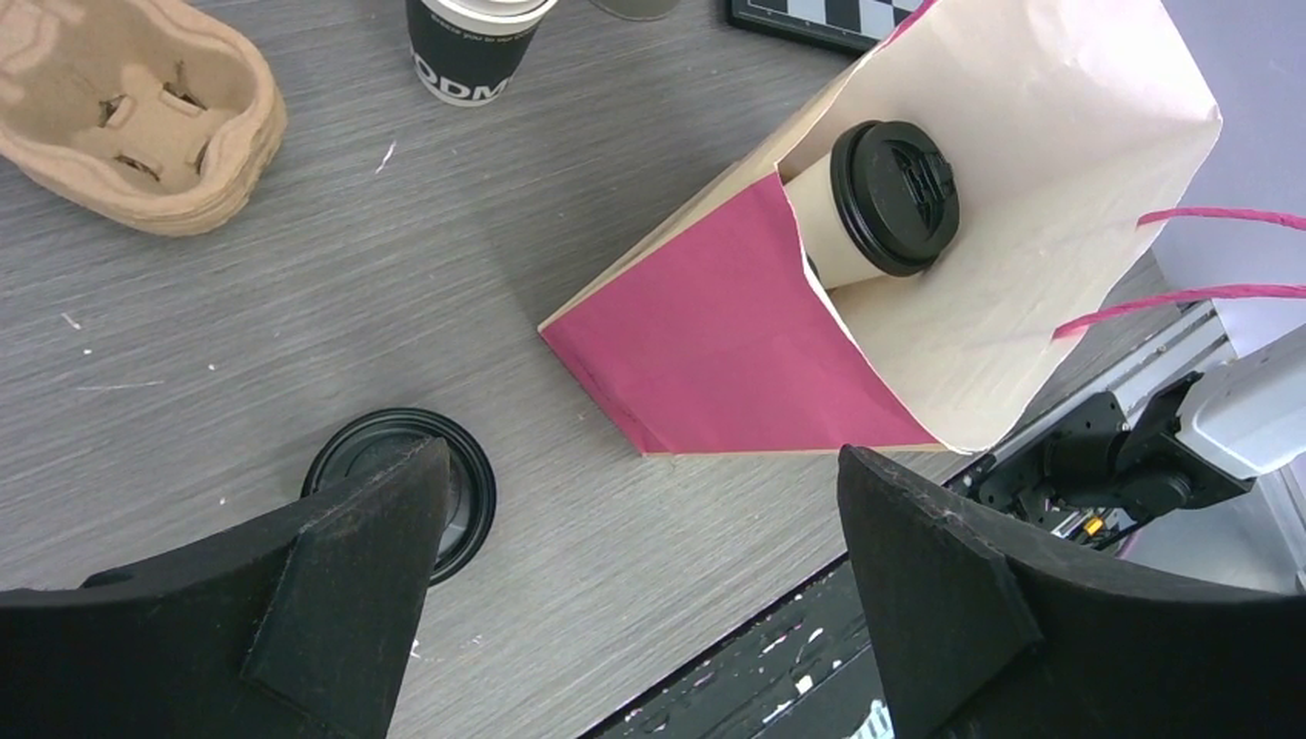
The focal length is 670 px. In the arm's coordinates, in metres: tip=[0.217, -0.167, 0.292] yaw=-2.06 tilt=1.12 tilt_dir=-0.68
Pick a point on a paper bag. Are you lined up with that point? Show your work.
Paper bag: pixel (727, 361)
Where the gripper would land if lowered straight down: (490, 492)
Gap right in the image ≈ 0.069 m
Gap up in the image ≈ 0.047 m
Image right, in the arm's axes = (cos(yaw), sin(yaw)) = (cos(-2.06), sin(-2.06)) = (-0.470, -0.883)
Image up, in the arm's axes = (-sin(yaw), cos(yaw)) = (0.883, -0.470)
Move = gap right * image right + gap up * image up = 0.069 * (-0.470, -0.883) + 0.047 * (0.883, -0.470) = (0.009, -0.083) m
Target = tip + move = (0.217, -0.167) + (0.009, -0.083) = (0.226, -0.250) m
Distance to move = sqrt(0.009^2 + (-0.083)^2) = 0.083 m
Lined up (within 0.02 m)? 0.083 >= 0.02, so no
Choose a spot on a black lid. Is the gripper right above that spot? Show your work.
Black lid: pixel (378, 434)
Where the gripper would land if lowered straight down: (490, 492)
Gap right in the image ≈ -0.059 m
Gap up in the image ≈ 0.028 m
Image right, in the arm's axes = (cos(yaw), sin(yaw)) = (cos(-2.06), sin(-2.06)) = (-0.470, -0.883)
Image up, in the arm's axes = (-sin(yaw), cos(yaw)) = (0.883, -0.470)
Move = gap right * image right + gap up * image up = -0.059 * (-0.470, -0.883) + 0.028 * (0.883, -0.470) = (0.052, 0.039) m
Target = tip + move = (0.217, -0.167) + (0.052, 0.039) = (0.269, -0.128) m
Distance to move = sqrt(0.052^2 + 0.039^2) = 0.065 m
Lined up (within 0.02 m)? 0.065 >= 0.02, so no
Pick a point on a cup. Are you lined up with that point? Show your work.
Cup: pixel (872, 199)
Where the gripper would land if lowered straight down: (490, 492)
Gap right in the image ≈ 0.170 m
Gap up in the image ≈ 0.147 m
Image right, in the arm's axes = (cos(yaw), sin(yaw)) = (cos(-2.06), sin(-2.06)) = (-0.470, -0.883)
Image up, in the arm's axes = (-sin(yaw), cos(yaw)) = (0.883, -0.470)
Move = gap right * image right + gap up * image up = 0.170 * (-0.470, -0.883) + 0.147 * (0.883, -0.470) = (0.050, -0.219) m
Target = tip + move = (0.217, -0.167) + (0.050, -0.219) = (0.267, -0.386) m
Distance to move = sqrt(0.050^2 + (-0.219)^2) = 0.225 m
Lined up (within 0.02 m)? 0.225 >= 0.02, so no
